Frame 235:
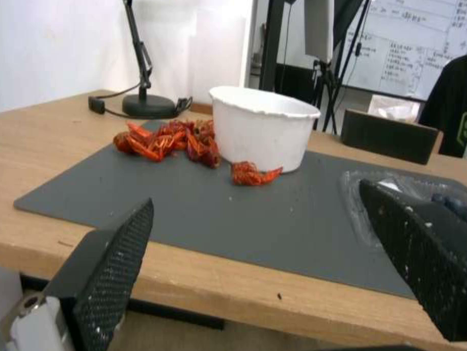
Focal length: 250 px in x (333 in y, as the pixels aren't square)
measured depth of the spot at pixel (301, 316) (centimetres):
22.2
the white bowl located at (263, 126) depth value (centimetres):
42.0
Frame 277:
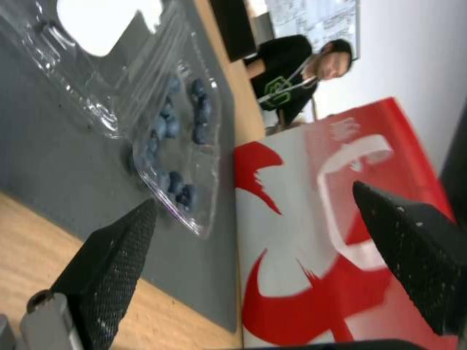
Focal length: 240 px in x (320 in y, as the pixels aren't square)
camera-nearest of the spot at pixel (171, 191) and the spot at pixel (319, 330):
spot at pixel (171, 191)
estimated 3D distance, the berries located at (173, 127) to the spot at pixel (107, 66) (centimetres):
7.5
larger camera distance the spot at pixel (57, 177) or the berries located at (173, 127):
berries located at (173, 127)
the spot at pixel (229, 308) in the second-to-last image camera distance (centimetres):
22.7
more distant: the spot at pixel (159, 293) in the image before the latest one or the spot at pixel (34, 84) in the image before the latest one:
spot at pixel (34, 84) in the image before the latest one
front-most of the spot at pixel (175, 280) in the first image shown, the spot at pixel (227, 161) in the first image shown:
spot at pixel (175, 280) in the first image shown
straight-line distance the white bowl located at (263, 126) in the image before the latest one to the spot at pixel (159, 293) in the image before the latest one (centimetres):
26.5
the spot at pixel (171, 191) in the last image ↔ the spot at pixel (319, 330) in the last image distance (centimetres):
23.3
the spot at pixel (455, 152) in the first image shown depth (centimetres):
164.0
